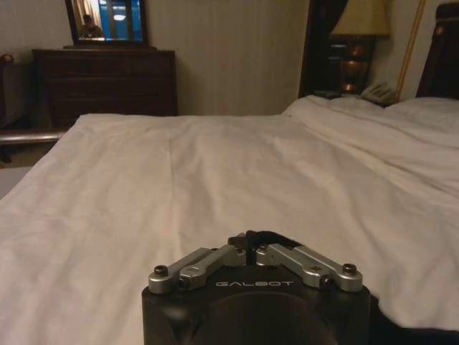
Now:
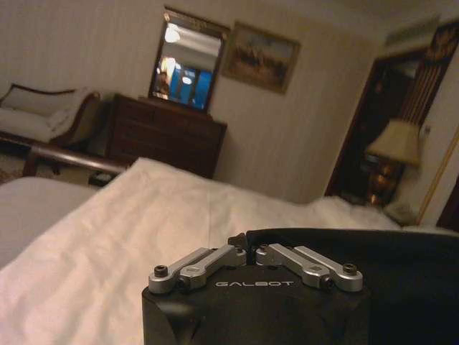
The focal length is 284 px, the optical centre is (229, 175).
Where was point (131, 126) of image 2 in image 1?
[68, 84]
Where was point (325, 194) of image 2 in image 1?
[299, 97]
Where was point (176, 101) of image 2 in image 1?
[111, 42]
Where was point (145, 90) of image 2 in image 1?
[68, 36]
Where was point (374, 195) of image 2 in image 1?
[348, 84]
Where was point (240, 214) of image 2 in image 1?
[207, 143]
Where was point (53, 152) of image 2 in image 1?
out of view
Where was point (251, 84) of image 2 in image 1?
out of view
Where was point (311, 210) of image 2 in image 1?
[286, 116]
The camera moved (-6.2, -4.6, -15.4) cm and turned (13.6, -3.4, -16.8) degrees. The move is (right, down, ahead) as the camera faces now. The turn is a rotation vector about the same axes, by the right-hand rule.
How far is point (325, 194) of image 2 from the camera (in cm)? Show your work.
Same point in image 1: (299, 97)
Lens distortion: small
Without the rotation = (299, 97) rotated by (-13.6, 3.4, 16.8) degrees = (325, 190)
Parallax in y = 190 - 194 = -4 px, too small to triangulate
Depth: about 360.8 cm
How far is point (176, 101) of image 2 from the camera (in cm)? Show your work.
Same point in image 1: (111, 42)
Lens distortion: small
Without the rotation = (111, 42) rotated by (-13.6, 3.4, 16.8) degrees = (169, 96)
Parallax in x = 169 - 176 = -7 px, too small to triangulate
Depth: about 317.6 cm
